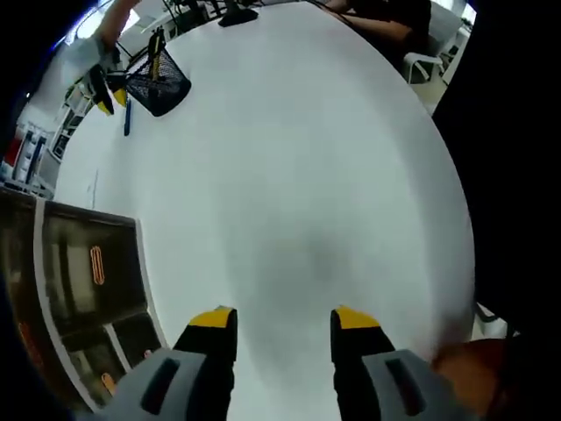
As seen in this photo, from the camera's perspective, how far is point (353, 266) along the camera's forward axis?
0.151 m

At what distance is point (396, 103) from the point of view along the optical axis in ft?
0.537

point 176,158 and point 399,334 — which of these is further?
point 176,158

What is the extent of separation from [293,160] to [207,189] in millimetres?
91

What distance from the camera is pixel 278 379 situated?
0.145 m

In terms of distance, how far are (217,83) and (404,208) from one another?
11.20 inches

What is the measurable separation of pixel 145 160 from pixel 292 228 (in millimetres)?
224

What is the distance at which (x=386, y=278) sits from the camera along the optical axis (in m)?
0.146

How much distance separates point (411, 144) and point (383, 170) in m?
0.058

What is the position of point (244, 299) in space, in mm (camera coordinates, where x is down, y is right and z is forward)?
(71, -37, 159)

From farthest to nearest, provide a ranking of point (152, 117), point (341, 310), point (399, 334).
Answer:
1. point (152, 117)
2. point (399, 334)
3. point (341, 310)

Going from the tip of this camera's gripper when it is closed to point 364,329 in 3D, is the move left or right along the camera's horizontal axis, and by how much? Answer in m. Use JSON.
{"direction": "right", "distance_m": 0.043}

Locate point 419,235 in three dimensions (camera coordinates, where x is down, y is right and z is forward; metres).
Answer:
(0.012, 0.132, 0.146)

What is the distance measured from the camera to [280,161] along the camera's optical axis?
0.557 feet

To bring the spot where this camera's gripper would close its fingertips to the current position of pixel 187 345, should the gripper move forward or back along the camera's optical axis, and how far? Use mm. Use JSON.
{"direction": "back", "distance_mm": 64}

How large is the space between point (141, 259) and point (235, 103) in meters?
0.221

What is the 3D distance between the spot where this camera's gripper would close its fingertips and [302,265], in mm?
40

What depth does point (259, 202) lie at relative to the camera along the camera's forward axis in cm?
16.8

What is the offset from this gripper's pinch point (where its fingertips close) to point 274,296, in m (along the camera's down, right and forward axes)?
(0.015, -0.006, 0.032)

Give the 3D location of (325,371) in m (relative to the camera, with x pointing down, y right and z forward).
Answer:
(0.151, 0.042, 0.141)

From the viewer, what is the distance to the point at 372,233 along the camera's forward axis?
0.153 m

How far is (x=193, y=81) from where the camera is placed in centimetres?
20.6

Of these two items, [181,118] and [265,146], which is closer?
[265,146]

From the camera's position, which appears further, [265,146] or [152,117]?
[152,117]

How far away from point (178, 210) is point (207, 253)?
0.196ft

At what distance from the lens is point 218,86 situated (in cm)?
19.5

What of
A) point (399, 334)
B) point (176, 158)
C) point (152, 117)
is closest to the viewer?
point (399, 334)
